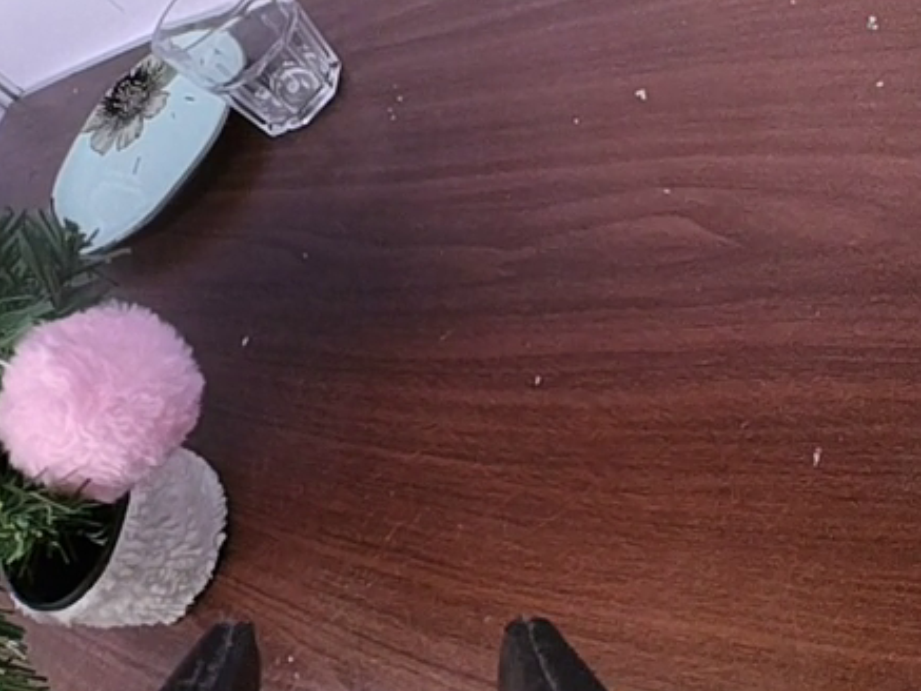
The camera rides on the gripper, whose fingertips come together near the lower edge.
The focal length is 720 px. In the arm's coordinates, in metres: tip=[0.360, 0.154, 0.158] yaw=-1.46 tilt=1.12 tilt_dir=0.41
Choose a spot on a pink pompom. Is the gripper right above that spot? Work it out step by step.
Pink pompom: pixel (100, 386)
Going straight down, the gripper lands at: (626, 673)
Offset right in the image ~ -0.081 m
Offset up in the image ~ 0.067 m
Image right, in the arm's axes = (cos(yaw), sin(yaw)) = (cos(-1.46), sin(-1.46)) = (0.111, -0.994)
Image up, in the arm's axes = (-sin(yaw), cos(yaw)) = (0.994, 0.111)
Move = offset right * image right + offset up * image up = -0.081 * (0.111, -0.994) + 0.067 * (0.994, 0.111) = (0.058, 0.088) m
New position = tip + move = (0.360, 0.154) + (0.058, 0.088) = (0.418, 0.242) m
Distance to move = sqrt(0.058**2 + 0.088**2) = 0.105 m
Lined up (within 0.02 m)? 0.105 >= 0.02, so no
